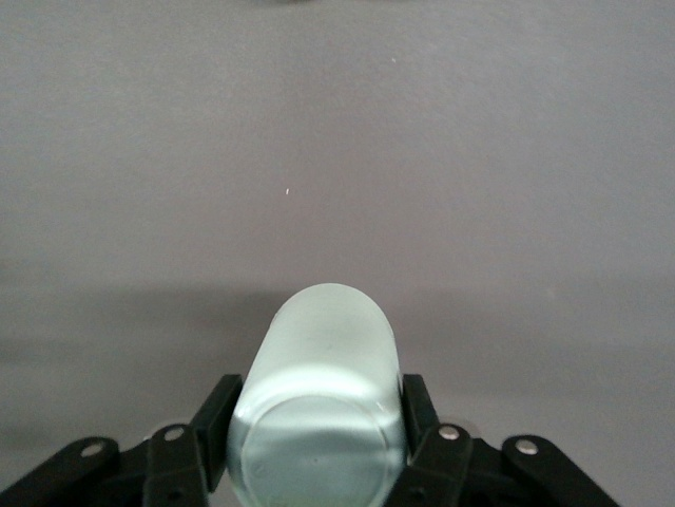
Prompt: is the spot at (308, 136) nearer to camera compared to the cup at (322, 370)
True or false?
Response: False.

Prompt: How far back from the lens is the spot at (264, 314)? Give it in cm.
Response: Approx. 32.4 cm.

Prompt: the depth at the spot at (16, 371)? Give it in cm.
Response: Approx. 33.5 cm.

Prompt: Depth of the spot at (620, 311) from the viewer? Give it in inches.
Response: Approx. 12.6 in.

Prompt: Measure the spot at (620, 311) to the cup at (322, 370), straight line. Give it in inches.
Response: Approx. 11.7 in.

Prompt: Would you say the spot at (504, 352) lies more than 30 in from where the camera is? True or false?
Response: False.

